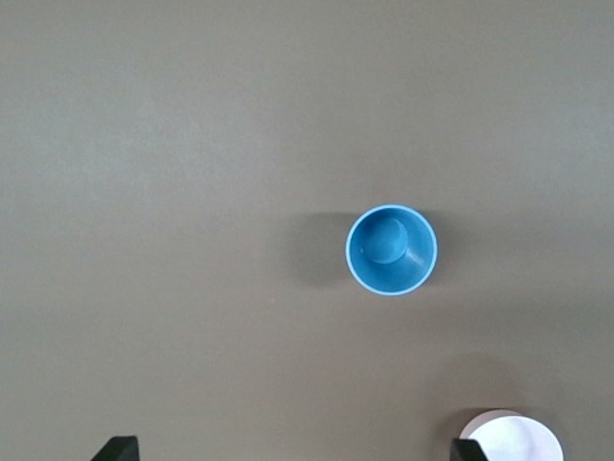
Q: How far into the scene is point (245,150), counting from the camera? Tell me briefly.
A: 58.2 centimetres or so.
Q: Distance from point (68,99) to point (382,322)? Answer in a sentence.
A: They're about 42.0 centimetres apart.
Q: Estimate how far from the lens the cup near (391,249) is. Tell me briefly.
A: Approximately 57.6 centimetres.
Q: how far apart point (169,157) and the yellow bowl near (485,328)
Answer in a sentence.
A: I'd need a view that shows the yellow bowl, and this one doesn't.
